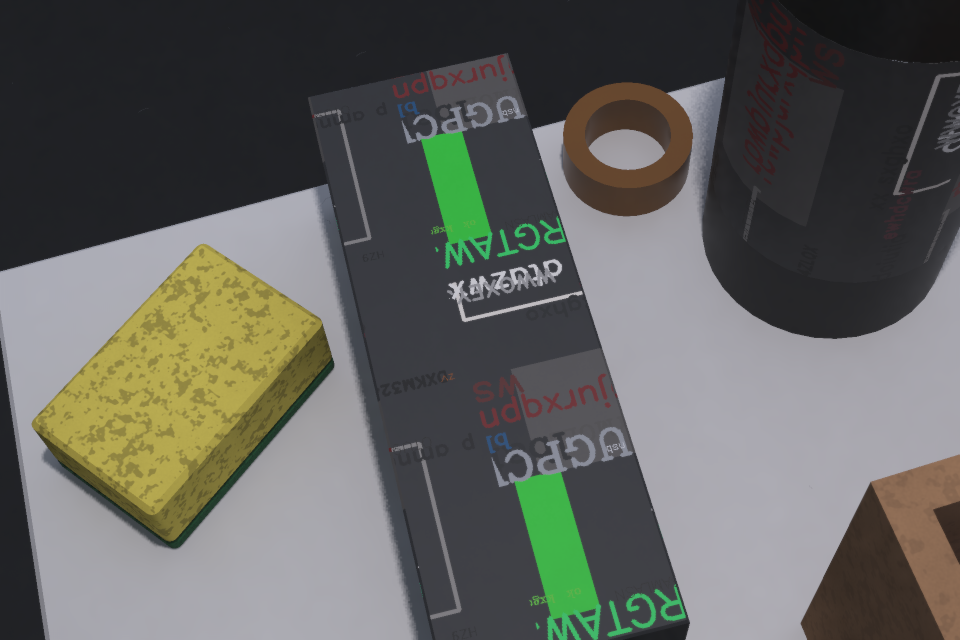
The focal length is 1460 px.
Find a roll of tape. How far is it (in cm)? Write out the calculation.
Location: (628, 115)
Edge pixels: (628, 82), (628, 215)
Apparent span = 215 - 82 = 133 px
Actual span: about 5.2 cm
Depth = focal length * actual span / apparent span = 1460 * 5.2 / 133 = 57.1 cm
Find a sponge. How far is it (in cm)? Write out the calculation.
Location: (187, 394)
Edge pixels: (98, 493), (274, 288)
Apparent span = sqrt((274 - 98)^2 + (493 - 288)^2) = 270 px
Actual span: about 9.0 cm
Depth = focal length * actual span / apparent span = 1460 * 9.0 / 270 = 48.7 cm
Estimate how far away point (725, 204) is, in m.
0.494
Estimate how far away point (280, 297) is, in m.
0.497
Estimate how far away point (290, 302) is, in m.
0.496
